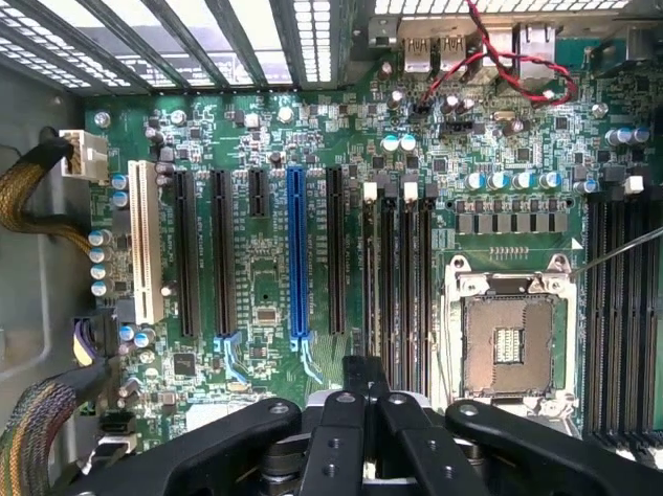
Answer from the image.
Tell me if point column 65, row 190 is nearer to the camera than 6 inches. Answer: no
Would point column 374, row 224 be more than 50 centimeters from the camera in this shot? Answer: no
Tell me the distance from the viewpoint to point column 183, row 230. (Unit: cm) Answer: It's roughly 22.0 centimeters from the lens.
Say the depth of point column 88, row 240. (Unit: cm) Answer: Roughly 22.4 centimeters from the viewpoint.
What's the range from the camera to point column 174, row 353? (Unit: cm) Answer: Point column 174, row 353 sits about 23.2 centimeters away.
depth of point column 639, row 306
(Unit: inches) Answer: Its depth is about 9.0 inches.
